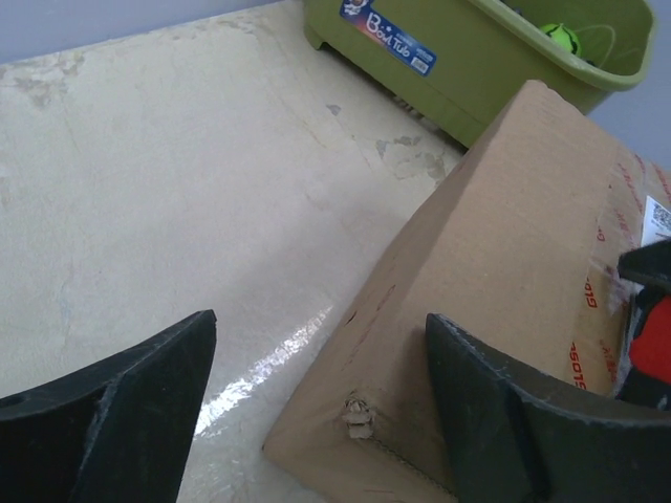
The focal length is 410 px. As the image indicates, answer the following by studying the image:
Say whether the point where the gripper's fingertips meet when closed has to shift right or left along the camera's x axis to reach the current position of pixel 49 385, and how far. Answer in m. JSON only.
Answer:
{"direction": "left", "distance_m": 0.052}

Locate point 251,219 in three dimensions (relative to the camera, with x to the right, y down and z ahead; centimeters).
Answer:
(-8.2, -3.2, 37.0)

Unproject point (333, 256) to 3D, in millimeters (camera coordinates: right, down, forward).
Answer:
(-8, 1, 380)

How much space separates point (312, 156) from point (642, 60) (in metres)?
0.339

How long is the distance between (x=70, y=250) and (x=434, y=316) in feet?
0.954

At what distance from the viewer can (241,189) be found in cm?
38.1

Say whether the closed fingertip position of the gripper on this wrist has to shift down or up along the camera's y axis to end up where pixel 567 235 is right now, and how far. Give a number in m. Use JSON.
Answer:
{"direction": "up", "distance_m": 0.034}

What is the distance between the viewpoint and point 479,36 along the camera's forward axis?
0.380 meters

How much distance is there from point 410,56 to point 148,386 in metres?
0.436

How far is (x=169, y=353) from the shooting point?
108 mm

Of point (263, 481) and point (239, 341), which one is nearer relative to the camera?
point (263, 481)

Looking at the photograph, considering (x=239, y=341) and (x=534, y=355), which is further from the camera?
(x=239, y=341)

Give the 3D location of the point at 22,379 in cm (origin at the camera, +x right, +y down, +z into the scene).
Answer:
(-20.6, 8.1, 26.0)

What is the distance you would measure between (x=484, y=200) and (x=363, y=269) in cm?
19.5

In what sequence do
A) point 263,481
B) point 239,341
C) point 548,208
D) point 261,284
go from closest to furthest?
1. point 548,208
2. point 263,481
3. point 239,341
4. point 261,284

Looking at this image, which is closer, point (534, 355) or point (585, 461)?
point (585, 461)

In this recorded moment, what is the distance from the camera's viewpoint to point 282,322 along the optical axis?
33.5 cm

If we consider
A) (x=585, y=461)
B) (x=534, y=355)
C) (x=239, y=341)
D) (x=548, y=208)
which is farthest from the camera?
(x=239, y=341)

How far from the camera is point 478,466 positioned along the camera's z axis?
0.094 m

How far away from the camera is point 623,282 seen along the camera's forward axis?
0.660 ft

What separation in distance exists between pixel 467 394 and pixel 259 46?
488 millimetres

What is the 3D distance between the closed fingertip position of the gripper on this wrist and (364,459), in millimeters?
54

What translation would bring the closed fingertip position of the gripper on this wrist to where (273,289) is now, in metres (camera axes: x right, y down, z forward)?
(-0.050, 0.005, 0.197)

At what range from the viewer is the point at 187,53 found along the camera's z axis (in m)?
0.438

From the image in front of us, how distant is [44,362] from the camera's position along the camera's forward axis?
0.882 ft

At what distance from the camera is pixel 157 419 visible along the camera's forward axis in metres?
0.101

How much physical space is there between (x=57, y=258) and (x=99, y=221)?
1.62 inches
